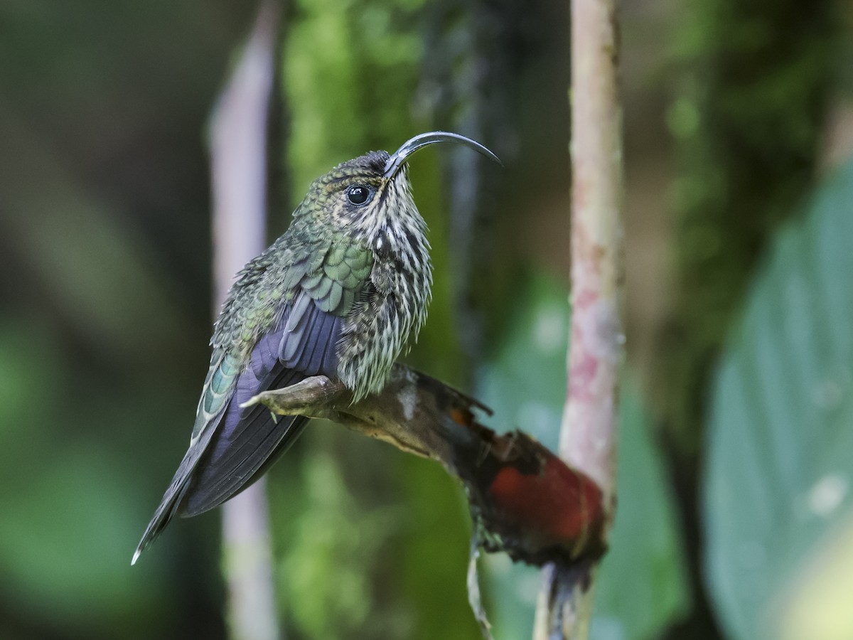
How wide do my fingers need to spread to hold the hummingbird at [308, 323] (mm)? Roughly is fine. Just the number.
39

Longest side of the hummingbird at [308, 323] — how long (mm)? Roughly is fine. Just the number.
113

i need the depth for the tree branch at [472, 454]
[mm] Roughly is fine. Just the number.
285

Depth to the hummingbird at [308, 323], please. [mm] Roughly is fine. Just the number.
265

